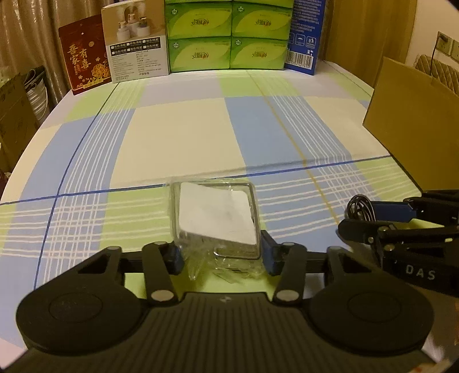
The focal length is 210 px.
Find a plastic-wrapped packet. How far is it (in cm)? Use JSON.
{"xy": [214, 215], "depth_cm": 14.2}
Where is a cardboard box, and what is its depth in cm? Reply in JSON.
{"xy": [399, 114], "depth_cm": 21.9}
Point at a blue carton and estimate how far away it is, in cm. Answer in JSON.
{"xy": [308, 12], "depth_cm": 34.0}
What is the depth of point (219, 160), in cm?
23.2
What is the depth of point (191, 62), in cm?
40.8
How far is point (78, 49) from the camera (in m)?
0.300
